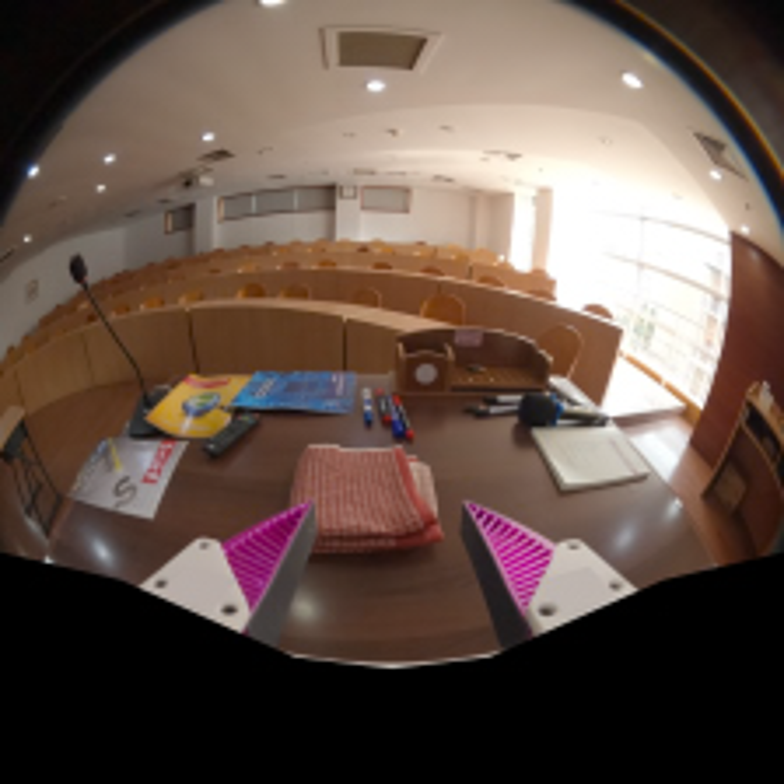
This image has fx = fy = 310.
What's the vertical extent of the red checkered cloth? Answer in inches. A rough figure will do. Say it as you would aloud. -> Two inches
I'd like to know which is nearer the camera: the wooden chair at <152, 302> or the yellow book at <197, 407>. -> The yellow book
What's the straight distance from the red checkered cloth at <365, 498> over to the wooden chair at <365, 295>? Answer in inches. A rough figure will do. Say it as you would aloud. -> Ninety-nine inches
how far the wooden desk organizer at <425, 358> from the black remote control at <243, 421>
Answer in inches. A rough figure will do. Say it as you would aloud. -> Sixteen inches
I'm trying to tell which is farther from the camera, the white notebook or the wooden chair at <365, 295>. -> The wooden chair
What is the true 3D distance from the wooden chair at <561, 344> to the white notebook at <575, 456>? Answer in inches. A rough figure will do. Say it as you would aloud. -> Seventy-four inches
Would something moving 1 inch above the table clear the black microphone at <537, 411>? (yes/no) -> No
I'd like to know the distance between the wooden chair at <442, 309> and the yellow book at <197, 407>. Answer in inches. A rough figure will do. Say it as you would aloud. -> Ninety-two inches
